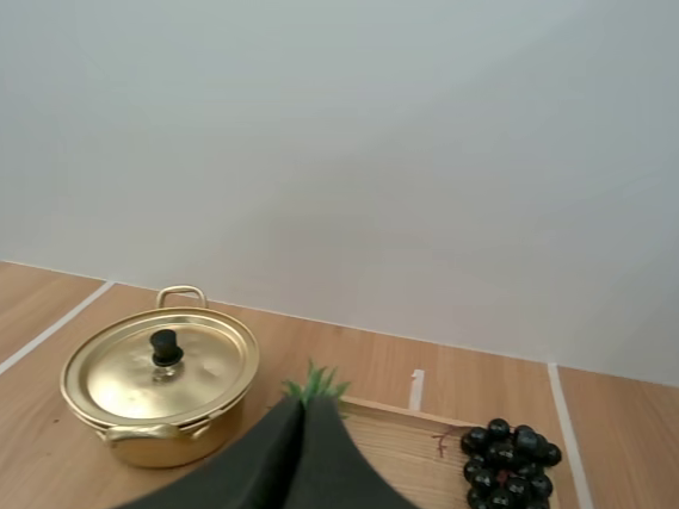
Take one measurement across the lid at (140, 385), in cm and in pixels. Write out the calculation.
Real span ≈ 16.6 cm
Edge pixels: (88, 420), (237, 321)
Apparent span = sqrt((237 - 88)^2 + (420 - 321)^2) = 179 px
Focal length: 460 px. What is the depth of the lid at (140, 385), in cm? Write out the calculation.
Distance = focal length * real span / apparent span = 460 * 16.6 / 179 = 42.7 cm
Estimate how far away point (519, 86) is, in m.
0.427
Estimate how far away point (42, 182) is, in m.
0.591
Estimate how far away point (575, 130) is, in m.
0.437
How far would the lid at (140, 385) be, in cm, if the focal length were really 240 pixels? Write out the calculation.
Distance = focal length * real span / apparent span = 240 * 16.6 / 179 = 22.3 cm
